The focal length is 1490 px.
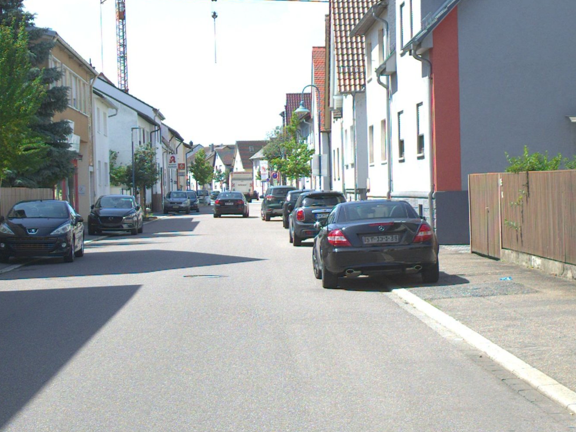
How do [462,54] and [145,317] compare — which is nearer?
[145,317]

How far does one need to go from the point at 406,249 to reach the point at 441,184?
1492 centimetres

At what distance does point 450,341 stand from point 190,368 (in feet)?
10.7

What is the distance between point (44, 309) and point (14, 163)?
2595 centimetres

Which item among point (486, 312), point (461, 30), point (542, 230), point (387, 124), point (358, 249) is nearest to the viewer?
point (486, 312)

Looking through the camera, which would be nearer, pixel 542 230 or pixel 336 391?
pixel 336 391

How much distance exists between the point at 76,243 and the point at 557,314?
17.7 m

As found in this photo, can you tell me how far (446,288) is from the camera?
70.6 ft

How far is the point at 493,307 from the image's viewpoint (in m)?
18.1

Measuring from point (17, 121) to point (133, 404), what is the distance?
3426cm

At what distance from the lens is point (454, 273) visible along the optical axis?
24757mm

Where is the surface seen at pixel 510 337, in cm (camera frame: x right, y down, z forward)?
(221, 119, 1484)

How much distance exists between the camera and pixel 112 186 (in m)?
78.2

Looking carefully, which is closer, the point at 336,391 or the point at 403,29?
the point at 336,391

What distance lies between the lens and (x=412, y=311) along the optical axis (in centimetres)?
1832

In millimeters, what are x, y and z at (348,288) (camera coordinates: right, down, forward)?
(909, 1088, 22624)

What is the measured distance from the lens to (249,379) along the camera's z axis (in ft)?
39.7

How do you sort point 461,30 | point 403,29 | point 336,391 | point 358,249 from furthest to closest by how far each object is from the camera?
point 403,29
point 461,30
point 358,249
point 336,391

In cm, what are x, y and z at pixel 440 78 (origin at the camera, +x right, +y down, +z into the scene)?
(367, -328, 3590)

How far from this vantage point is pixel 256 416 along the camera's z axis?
1004cm

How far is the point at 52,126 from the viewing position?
51205mm

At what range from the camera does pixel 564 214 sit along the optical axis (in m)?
23.2

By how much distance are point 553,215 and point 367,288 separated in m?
3.45
